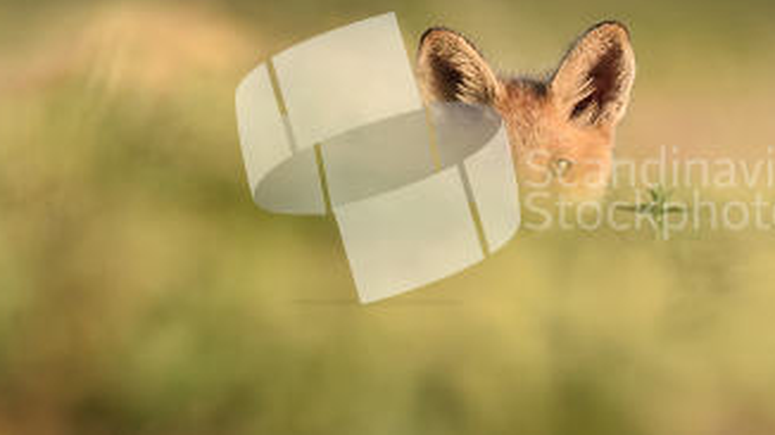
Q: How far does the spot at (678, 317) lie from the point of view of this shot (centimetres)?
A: 46.1 centimetres.
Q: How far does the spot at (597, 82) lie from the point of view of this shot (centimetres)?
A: 60.7 centimetres.
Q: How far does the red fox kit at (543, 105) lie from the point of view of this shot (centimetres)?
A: 63.0 centimetres.
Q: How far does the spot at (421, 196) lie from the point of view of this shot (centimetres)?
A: 47.4 centimetres.
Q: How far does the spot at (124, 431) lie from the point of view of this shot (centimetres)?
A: 47.8 centimetres.
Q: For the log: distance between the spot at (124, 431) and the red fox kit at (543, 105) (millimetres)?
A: 311 millimetres.
